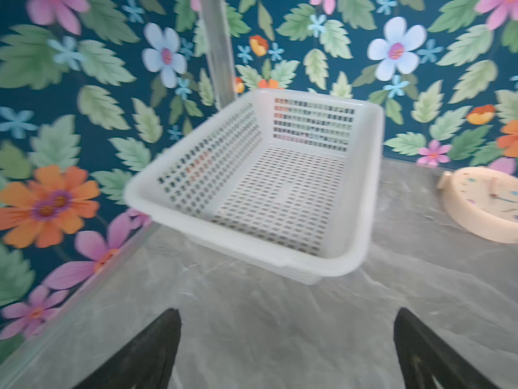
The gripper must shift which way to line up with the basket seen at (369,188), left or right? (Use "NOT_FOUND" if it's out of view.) right
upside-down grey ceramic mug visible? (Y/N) N
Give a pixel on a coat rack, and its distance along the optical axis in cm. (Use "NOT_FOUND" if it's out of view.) NOT_FOUND
